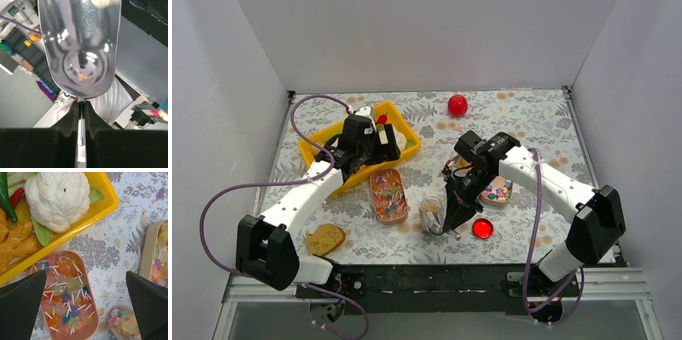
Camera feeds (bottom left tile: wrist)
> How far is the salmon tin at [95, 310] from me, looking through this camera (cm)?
28.2 centimeters.
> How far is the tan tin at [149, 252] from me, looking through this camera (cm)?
32.9 centimeters.
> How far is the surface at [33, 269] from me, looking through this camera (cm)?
25.7 centimeters.
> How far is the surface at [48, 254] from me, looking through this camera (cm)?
23.8 centimeters.
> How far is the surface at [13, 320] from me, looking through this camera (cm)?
8.6 centimeters.
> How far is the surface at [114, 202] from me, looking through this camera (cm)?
25.5 centimeters.
